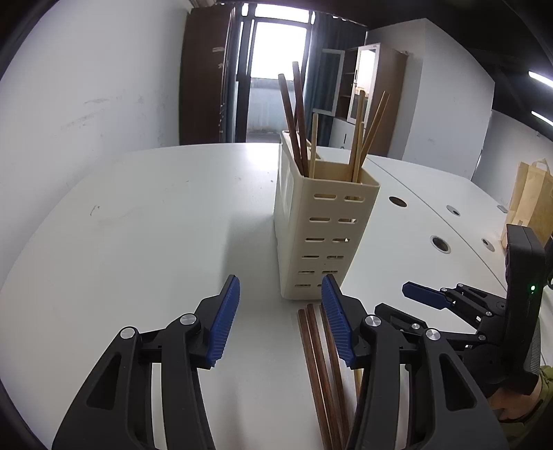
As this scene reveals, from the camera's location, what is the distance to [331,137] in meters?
2.77

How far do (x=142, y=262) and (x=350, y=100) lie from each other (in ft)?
8.96

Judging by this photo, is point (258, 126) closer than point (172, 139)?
No

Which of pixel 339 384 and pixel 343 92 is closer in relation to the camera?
pixel 339 384

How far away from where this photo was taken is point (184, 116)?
5.830 feet

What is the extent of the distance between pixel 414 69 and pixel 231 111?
96.46 inches

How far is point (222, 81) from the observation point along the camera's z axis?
1633mm

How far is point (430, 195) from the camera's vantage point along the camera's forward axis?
0.63 meters

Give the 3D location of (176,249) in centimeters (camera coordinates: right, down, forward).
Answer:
(-16.1, 3.3, 30.2)

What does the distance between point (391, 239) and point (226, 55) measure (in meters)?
2.24

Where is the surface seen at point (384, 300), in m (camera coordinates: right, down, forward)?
(0.147, 0.102, 0.262)

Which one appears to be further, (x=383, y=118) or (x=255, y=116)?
(x=255, y=116)

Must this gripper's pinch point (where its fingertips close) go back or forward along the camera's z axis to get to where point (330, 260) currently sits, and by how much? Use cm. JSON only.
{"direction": "forward", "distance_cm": 8.4}

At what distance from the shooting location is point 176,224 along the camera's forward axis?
35.1 centimetres

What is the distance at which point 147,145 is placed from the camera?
45.48 inches

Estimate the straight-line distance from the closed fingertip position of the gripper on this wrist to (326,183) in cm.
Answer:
8.6

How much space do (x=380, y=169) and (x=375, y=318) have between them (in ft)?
2.69

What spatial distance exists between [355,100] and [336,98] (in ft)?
1.51

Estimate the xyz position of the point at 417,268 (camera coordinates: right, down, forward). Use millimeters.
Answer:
(250, 73, 322)

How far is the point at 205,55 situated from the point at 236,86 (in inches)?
44.83

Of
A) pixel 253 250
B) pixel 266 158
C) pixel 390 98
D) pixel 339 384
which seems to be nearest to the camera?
pixel 339 384

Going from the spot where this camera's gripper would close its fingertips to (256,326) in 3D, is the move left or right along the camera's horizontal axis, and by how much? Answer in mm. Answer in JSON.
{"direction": "left", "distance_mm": 26}

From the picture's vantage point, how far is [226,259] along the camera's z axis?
0.30 meters

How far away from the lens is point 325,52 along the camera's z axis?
2.15 m

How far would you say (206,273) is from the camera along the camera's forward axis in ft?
0.90

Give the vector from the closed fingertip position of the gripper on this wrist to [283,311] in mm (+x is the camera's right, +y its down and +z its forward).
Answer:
(4, 64, 109)

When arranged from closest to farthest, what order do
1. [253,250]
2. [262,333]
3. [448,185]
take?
[262,333]
[253,250]
[448,185]
